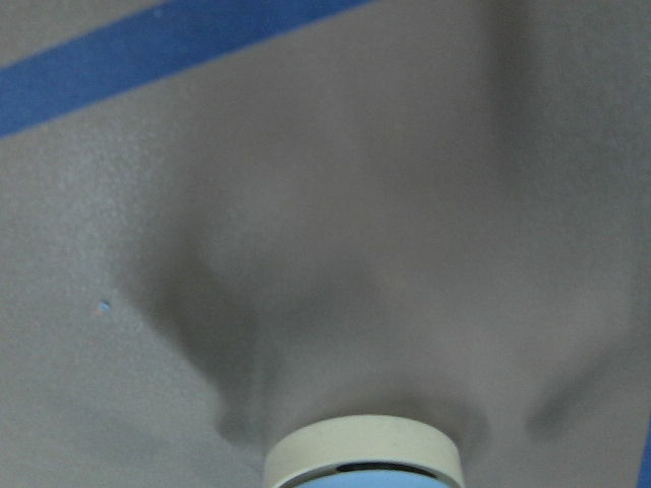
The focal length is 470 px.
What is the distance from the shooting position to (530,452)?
0.165m

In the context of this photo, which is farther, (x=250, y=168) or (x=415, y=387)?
(x=415, y=387)

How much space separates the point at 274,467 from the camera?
0.151 m

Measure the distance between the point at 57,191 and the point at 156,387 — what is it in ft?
0.217

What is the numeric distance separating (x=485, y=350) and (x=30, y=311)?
11.9 cm

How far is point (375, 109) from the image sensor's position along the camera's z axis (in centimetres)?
8.7

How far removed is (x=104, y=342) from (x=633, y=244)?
0.435 feet

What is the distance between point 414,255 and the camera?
10.9cm

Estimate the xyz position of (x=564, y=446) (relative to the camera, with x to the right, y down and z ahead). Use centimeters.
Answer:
(8.3, 7.0, 16.3)

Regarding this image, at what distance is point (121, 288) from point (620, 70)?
0.372 ft

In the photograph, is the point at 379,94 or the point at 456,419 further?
the point at 456,419

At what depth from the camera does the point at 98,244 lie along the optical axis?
104 millimetres

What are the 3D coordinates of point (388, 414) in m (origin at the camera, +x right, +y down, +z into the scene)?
(0.020, 0.053, 0.147)

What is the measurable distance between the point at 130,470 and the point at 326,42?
6.19 inches

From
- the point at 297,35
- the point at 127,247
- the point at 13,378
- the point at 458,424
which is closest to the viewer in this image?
the point at 297,35

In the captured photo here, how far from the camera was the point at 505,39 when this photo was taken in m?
0.081

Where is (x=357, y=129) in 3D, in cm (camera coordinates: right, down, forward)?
(0.6, -2.2, 9.0)

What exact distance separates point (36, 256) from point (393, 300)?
0.084m

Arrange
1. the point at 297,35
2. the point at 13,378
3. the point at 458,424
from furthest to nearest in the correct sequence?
the point at 458,424 → the point at 13,378 → the point at 297,35

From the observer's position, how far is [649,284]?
0.117m

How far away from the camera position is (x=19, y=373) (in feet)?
0.431

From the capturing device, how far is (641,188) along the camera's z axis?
0.327ft

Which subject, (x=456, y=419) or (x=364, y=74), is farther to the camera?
(x=456, y=419)
